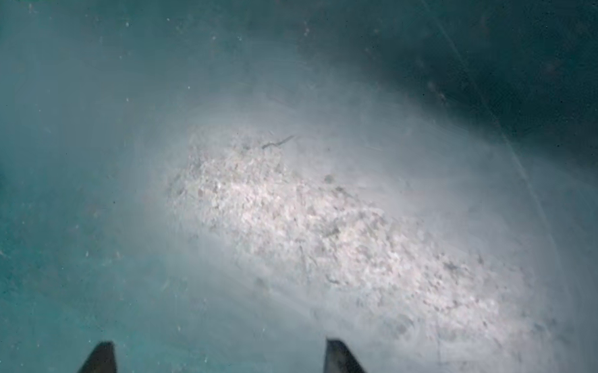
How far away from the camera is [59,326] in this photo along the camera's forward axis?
24.3cm

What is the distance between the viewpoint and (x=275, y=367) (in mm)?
201

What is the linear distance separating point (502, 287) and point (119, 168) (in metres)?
0.151

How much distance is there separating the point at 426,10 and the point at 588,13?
3.9cm

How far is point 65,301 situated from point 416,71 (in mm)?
206

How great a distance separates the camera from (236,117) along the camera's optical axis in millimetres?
172

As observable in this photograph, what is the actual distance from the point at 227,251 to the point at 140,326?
2.70 inches

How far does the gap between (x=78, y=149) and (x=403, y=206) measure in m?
0.145

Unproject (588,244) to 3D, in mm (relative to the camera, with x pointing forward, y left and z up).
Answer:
(152, -80, -14)

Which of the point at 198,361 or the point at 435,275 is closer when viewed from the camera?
the point at 435,275

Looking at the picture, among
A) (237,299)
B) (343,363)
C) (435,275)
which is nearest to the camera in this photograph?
(343,363)

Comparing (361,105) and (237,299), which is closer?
(361,105)

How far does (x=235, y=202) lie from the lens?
0.183 meters

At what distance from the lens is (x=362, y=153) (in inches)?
6.38

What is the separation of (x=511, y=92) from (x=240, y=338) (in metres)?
0.135

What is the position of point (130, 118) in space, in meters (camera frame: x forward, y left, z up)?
(0.187, 0.074, 0.028)

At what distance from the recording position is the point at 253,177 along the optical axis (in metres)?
0.178

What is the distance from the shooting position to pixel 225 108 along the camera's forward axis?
17.2 cm

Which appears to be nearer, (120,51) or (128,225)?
(120,51)

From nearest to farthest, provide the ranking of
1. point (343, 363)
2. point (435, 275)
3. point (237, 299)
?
point (343, 363), point (435, 275), point (237, 299)

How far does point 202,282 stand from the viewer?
201 millimetres

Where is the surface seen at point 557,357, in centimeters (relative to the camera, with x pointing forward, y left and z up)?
(16.5, -7.6, -4.7)

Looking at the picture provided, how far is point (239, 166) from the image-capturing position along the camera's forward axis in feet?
0.584
